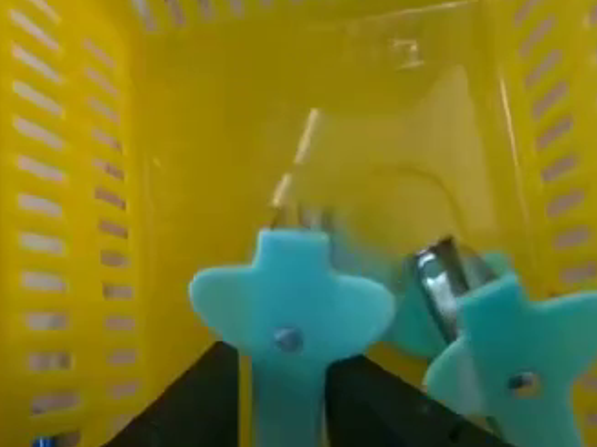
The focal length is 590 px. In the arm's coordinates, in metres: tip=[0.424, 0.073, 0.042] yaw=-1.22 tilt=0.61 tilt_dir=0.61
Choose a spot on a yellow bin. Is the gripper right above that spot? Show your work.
Yellow bin: pixel (22, 207)
Going straight down, the gripper lands at: (282, 368)
Error right in the image ≈ -0.043 m
Error up in the image ≈ 0.028 m
Image right, in the arm's axes = (cos(yaw), sin(yaw)) = (cos(-1.22), sin(-1.22)) = (0.344, -0.939)
Image up, in the arm's axes = (-sin(yaw), cos(yaw)) = (0.939, 0.344)
Move = error right × image right + error up × image up = -0.043 × (0.344, -0.939) + 0.028 × (0.939, 0.344) = (0.012, 0.050) m
Goal = tip + move = (0.424, 0.073) + (0.012, 0.050) = (0.436, 0.123) m
Distance to move = √(0.012² + 0.050²) = 0.051 m
Lined up (within 0.02 m)? 0.051 ≥ 0.02, so no
